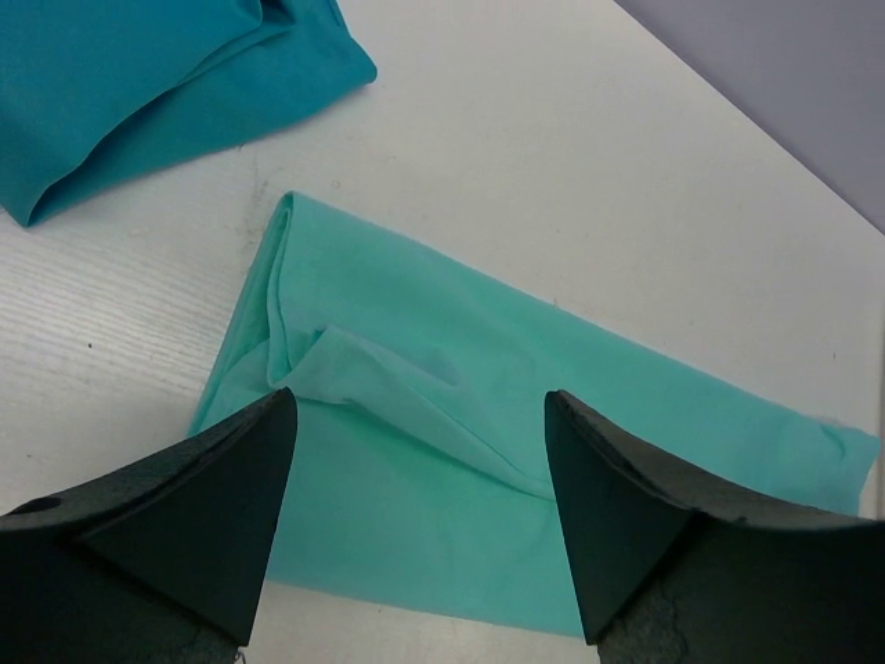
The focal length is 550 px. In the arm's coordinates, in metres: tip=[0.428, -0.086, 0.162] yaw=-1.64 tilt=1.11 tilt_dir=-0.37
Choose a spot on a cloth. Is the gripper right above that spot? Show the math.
Cloth: pixel (342, 311)
Spot straight below the gripper: (286, 405)
Offset right in the picture ≈ 0.026 m
Offset up in the picture ≈ 0.050 m
Picture right, in the arm's axes = (cos(yaw), sin(yaw)) = (cos(-1.64), sin(-1.64)) = (-0.069, -0.998)
Picture up, in the arm's axes = (-sin(yaw), cos(yaw)) = (0.998, -0.069)
Move = offset right · picture right + offset up · picture up = 0.026 · (-0.069, -0.998) + 0.050 · (0.998, -0.069) = (0.048, -0.029) m
Goal = tip + move = (0.428, -0.086) + (0.048, -0.029) = (0.476, -0.115) m
Distance to move = √(0.048² + (-0.029)²) = 0.056 m
Lined up (within 0.02 m)? 0.056 ≥ 0.02, so no
